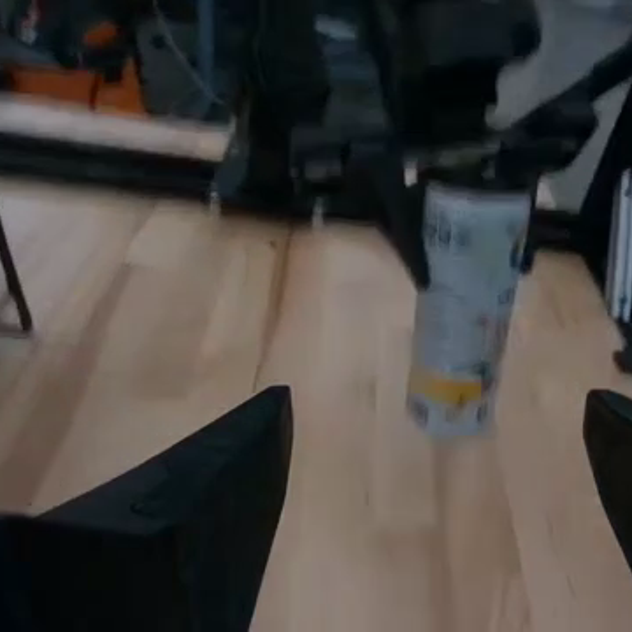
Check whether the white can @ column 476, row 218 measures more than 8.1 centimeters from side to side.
No.
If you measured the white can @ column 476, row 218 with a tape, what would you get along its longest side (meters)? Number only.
0.142
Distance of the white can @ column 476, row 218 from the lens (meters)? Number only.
0.291
